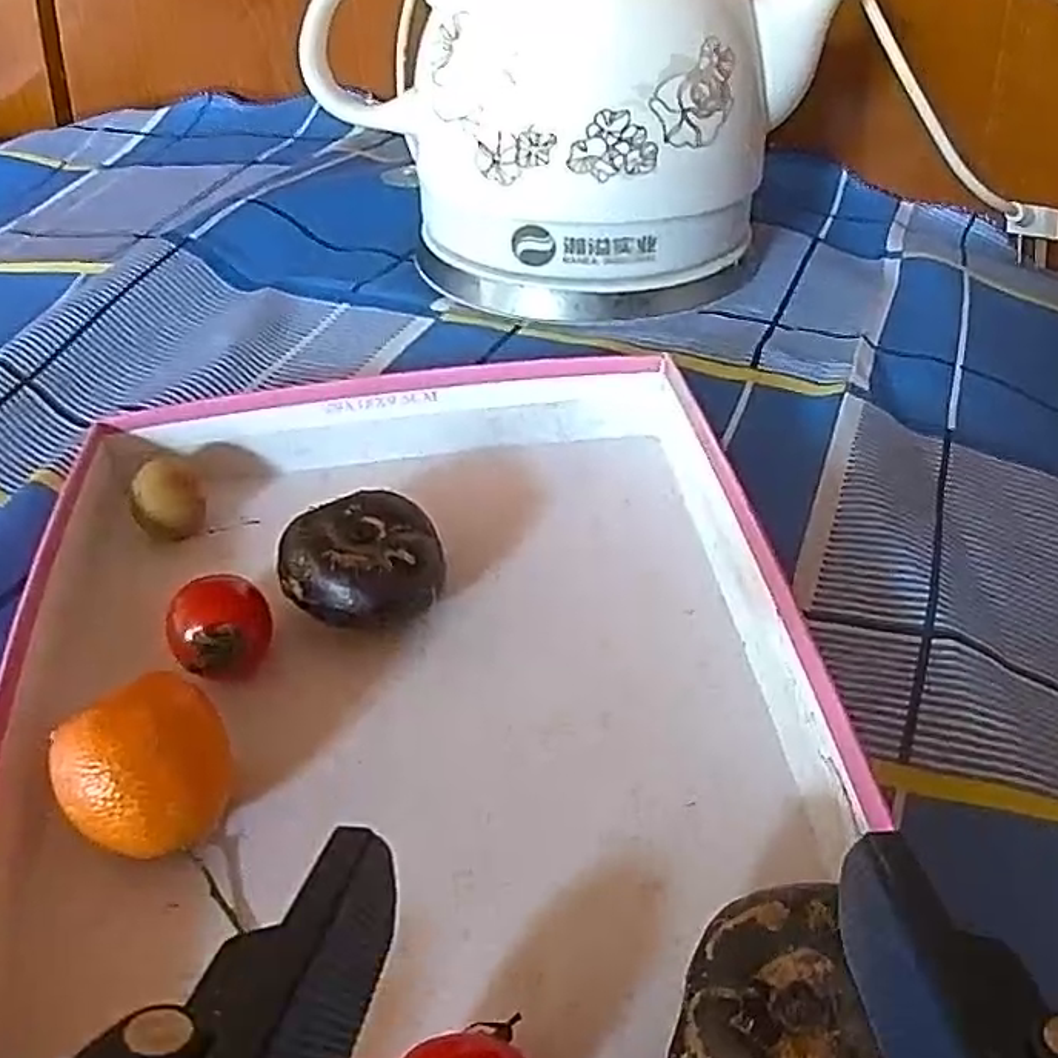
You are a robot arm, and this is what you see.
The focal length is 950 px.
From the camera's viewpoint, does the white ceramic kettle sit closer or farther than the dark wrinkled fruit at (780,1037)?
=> farther
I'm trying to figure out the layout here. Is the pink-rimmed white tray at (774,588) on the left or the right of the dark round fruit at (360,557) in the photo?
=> right
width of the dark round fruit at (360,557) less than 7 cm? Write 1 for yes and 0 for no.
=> 1
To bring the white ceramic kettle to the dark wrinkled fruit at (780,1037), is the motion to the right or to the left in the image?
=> right
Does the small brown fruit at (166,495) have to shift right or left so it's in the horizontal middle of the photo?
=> right
